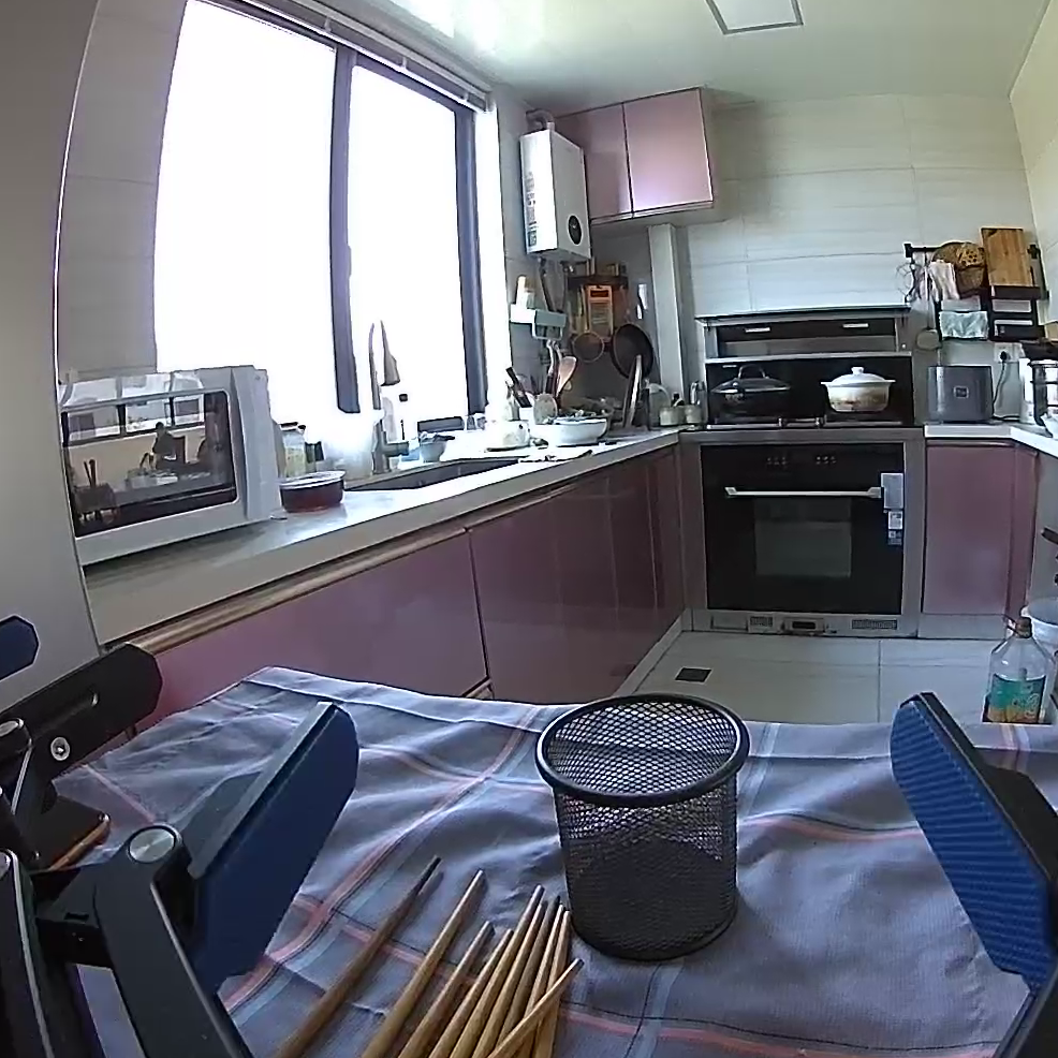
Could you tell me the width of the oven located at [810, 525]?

82.6 cm

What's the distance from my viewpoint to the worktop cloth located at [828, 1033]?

18.9 cm

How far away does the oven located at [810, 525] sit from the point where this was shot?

236.0 cm

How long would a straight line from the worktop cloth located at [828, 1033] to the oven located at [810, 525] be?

226.4 cm

